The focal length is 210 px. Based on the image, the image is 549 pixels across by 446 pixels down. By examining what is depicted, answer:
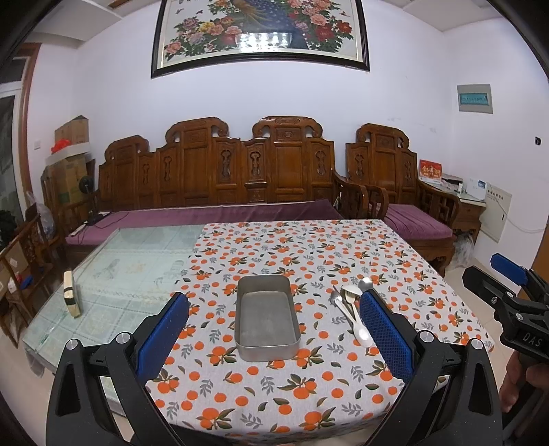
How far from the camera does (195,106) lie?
1354 millimetres

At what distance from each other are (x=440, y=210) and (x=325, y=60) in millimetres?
1457

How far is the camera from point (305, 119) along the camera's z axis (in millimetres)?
1409

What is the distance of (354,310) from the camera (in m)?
0.448

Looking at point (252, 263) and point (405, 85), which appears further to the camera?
point (405, 85)

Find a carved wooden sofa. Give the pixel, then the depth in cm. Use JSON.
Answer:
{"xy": [219, 191], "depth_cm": 152.1}

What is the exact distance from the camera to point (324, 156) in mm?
1492

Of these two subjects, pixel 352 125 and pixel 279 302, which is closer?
pixel 279 302

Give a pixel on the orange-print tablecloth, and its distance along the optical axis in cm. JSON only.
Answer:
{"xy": [308, 260], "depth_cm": 66.5}

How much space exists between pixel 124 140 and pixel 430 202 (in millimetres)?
2641

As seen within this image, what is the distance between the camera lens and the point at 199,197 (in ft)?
4.999

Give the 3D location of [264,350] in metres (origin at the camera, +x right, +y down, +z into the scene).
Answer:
(-0.017, 0.207, 0.331)

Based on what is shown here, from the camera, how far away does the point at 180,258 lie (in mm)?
682

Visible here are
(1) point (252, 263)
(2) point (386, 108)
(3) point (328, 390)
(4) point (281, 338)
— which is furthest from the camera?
(2) point (386, 108)

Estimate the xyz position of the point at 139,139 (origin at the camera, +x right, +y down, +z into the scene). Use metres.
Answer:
(-1.146, -0.801, 1.393)

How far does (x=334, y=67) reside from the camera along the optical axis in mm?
1238

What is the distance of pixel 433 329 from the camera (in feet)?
1.193

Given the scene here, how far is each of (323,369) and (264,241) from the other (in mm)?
519

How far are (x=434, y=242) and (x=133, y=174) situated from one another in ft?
7.644

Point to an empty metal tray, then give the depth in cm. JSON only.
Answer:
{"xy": [266, 319], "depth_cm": 44.7}
